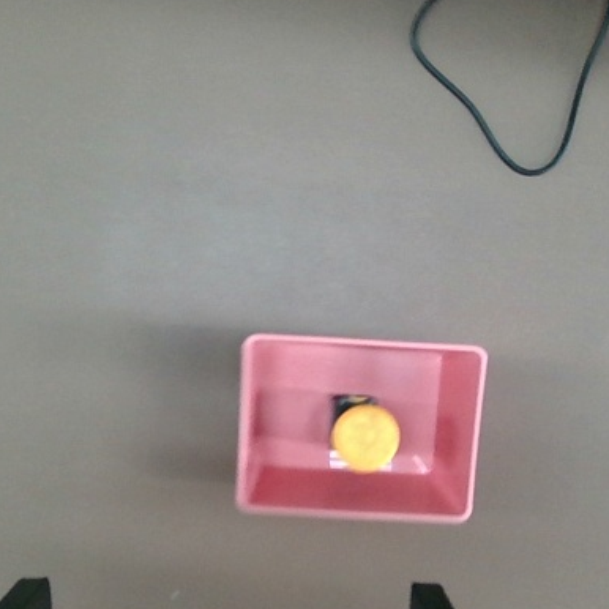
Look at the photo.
Farther one, the pink box or the yellow cap?
(a) the pink box
(b) the yellow cap
-> a
To pick up the yellow cap, how wide is it across?
(a) 38 millimetres
(b) 55 millimetres
-> a
How much is the distance from the pink box at column 425, row 382 to the yellow cap at column 365, row 433?
(a) 360 millimetres
(b) 101 millimetres
(c) 190 millimetres
-> b
